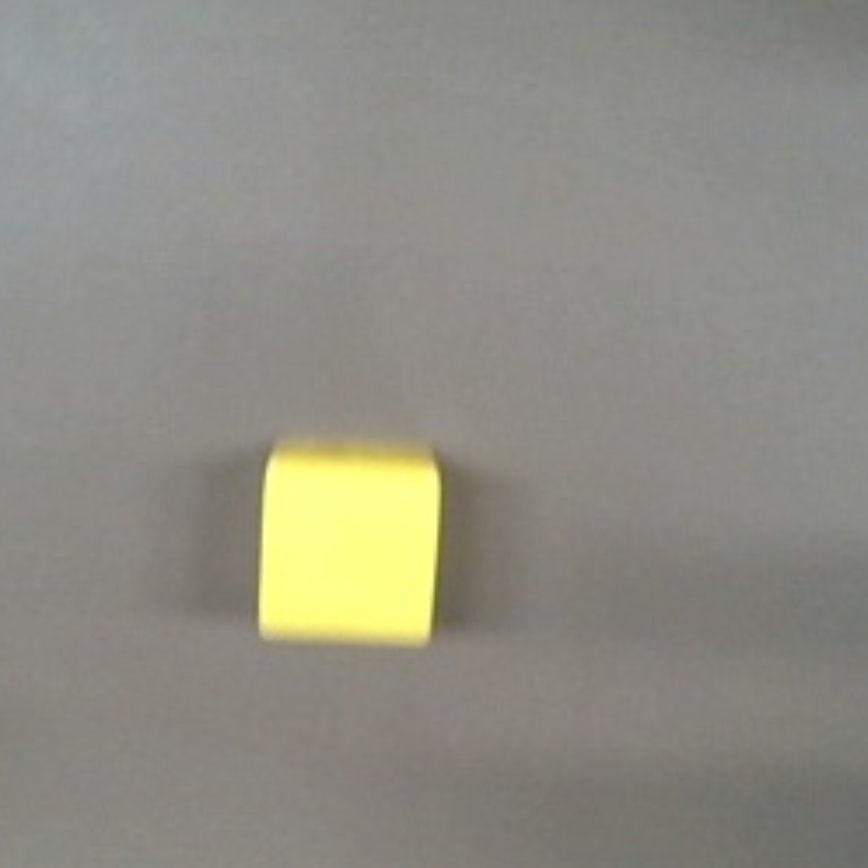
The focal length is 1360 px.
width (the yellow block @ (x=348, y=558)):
2 in
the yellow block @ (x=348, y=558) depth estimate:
15 in
